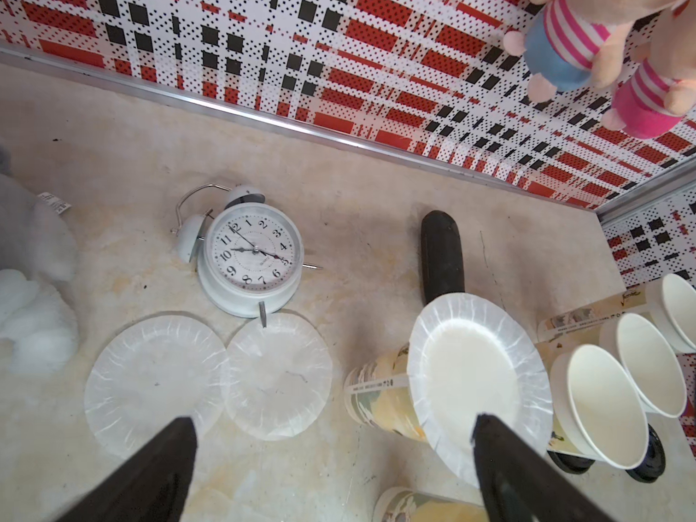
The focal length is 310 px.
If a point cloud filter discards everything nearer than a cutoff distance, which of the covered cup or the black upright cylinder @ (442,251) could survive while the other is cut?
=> the black upright cylinder
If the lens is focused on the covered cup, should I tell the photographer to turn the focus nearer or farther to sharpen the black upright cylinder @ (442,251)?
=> farther
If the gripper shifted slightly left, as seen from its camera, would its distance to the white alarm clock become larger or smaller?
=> smaller
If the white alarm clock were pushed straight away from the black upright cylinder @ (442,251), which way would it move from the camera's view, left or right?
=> left
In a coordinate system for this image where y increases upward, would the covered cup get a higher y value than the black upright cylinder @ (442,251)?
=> no
